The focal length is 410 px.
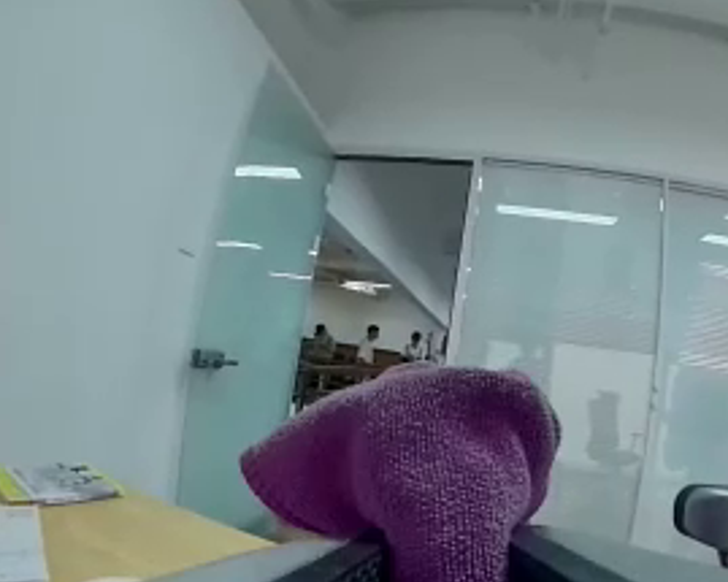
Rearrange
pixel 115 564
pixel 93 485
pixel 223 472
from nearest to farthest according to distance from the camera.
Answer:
pixel 115 564
pixel 93 485
pixel 223 472

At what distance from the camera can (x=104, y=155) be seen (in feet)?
4.106

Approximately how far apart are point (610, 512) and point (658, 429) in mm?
536

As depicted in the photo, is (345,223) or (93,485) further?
(345,223)

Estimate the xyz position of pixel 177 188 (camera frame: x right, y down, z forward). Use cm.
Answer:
(-73.4, -40.3, 157.1)

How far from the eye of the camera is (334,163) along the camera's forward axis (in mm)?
2647

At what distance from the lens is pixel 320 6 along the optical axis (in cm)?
248.8

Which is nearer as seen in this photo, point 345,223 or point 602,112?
point 602,112

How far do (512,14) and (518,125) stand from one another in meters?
0.934

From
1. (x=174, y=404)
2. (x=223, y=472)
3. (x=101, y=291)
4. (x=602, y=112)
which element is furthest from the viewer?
(x=602, y=112)

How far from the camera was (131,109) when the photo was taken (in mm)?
1313

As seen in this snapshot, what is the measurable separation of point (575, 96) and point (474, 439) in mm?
2769

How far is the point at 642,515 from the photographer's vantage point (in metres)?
1.674

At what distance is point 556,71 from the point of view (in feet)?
7.454

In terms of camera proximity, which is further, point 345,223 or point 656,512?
point 345,223

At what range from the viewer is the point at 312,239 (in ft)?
8.246

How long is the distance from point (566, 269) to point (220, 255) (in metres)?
1.769

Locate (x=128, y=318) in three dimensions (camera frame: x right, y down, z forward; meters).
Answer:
(-0.852, 0.086, 1.421)

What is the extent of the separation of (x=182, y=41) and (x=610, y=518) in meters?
2.964

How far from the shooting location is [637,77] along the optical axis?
2.107 metres

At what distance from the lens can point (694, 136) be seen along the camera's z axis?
1.938 m

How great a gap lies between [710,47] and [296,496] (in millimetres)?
3472

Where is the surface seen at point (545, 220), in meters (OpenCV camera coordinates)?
(1.017, -0.418, 2.158)
